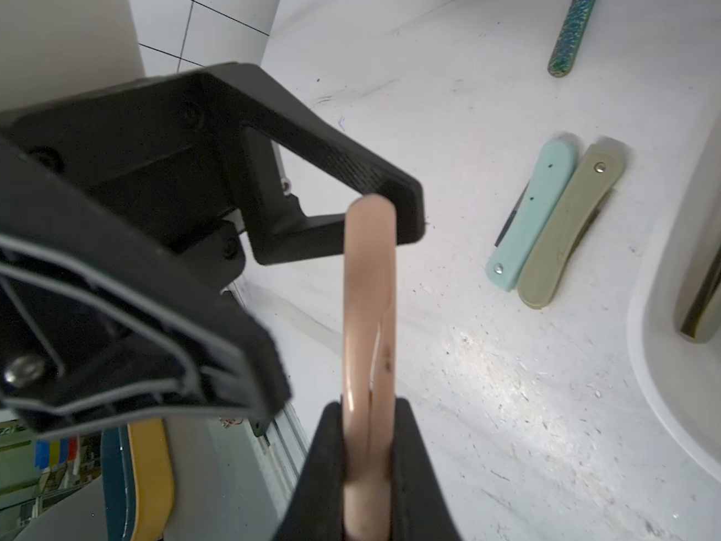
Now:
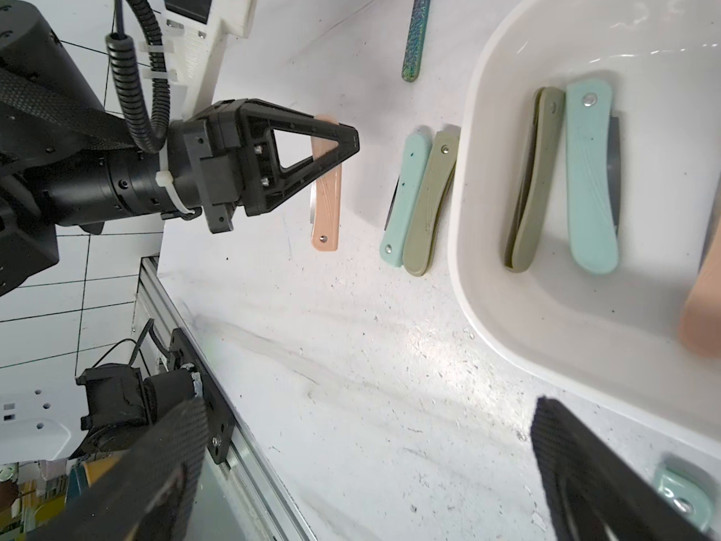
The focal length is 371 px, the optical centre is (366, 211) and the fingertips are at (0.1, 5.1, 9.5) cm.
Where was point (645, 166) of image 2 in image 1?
out of view
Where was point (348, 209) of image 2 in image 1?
[447, 210]
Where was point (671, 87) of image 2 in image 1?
out of view
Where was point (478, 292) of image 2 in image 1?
[659, 367]
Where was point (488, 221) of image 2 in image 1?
[674, 277]
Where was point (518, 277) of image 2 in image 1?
[693, 349]
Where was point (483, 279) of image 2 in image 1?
[658, 347]
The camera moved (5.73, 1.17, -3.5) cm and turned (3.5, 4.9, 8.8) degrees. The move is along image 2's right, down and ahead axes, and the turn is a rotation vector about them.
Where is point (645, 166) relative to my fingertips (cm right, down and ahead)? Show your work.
Same point in image 1: out of view, so can't triangulate
Estimated depth: about 19.0 cm
Right of the camera = (x - centre x) * depth / focal length = (645 - 366) * 19.0 / 371 = 14.3 cm
Down from the camera = (y - centre y) * depth / focal length = (166 - 211) * 19.0 / 371 = -2.3 cm
From the fingertips = (right, down, depth) - fingertips = (14.3, -2.3, 19.0) - (0.1, 5.1, 9.5) = (14.2, -7.4, 9.5) cm
Between the fingers? no
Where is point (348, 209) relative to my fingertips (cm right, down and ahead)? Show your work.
Same point in image 1: (447, 210)
Lens distortion: small
Corrected for the turn = (447, 210) rotated by (-3.5, -4.9, -8.8) degrees = (415, 223)
Shift in x = 415 - 348 = 67 px
Pixels from centre = 415 - 366 = 49 px
Depth = (focal length * move right - pixels from centre * move ahead) / shift = (371 * 5.73 - 49 * (-3.5)) / 67 = (2125.83 - (-171.5)) / 67 = 2297.33 / 67 = 34.3 cm
Right of the camera = (x - centre x) * depth / focal length = (348 - 366) * 34.3 / 371 = -1.7 cm
Down from the camera = (y - centre y) * depth / focal length = (209 - 211) * 34.3 / 371 = -0.2 cm
From the fingertips = (right, down, depth) - fingertips = (-1.7, -0.2, 34.3) - (0.1, 5.1, 9.5) = (-1.8, -5.3, 24.8) cm
Between the fingers? no
